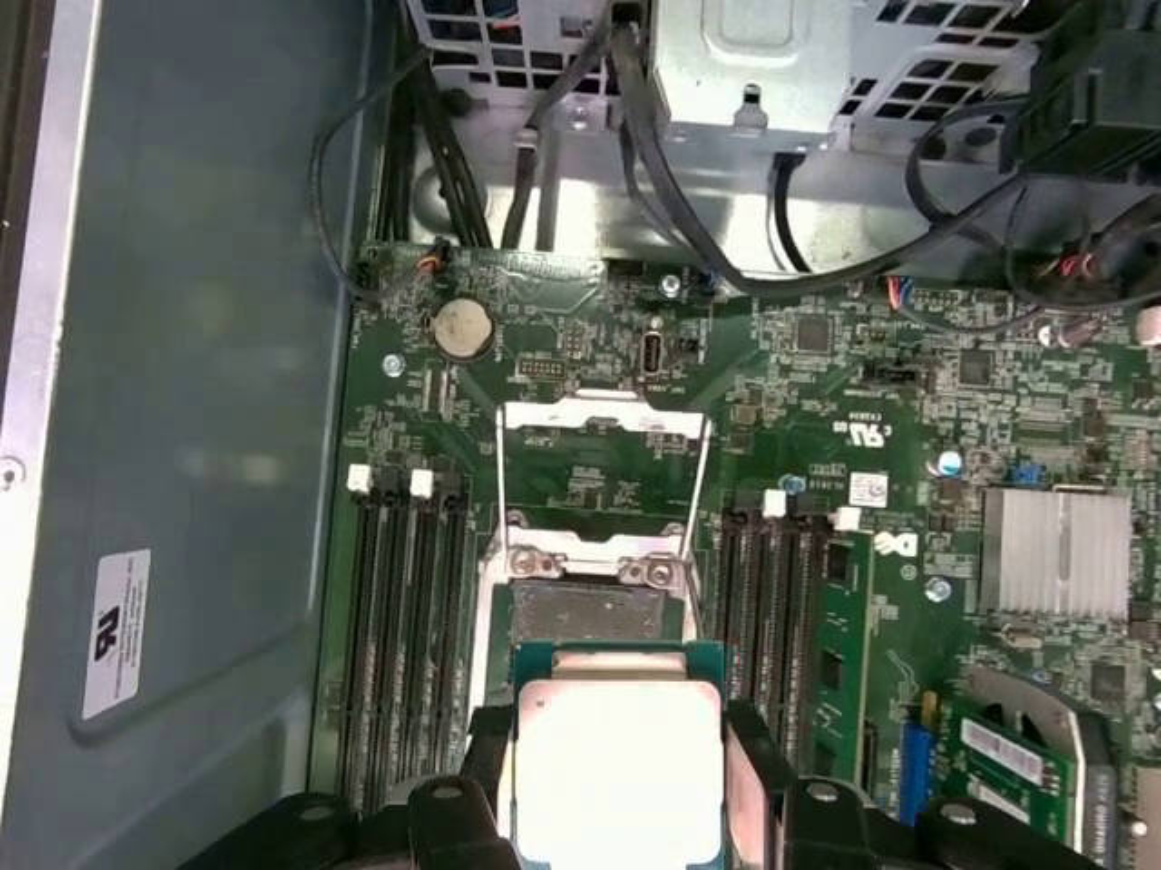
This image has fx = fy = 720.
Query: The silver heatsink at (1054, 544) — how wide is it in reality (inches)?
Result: 1.8 inches
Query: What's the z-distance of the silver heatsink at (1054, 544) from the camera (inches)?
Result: 9.3 inches
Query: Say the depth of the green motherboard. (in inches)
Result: 9.9 inches
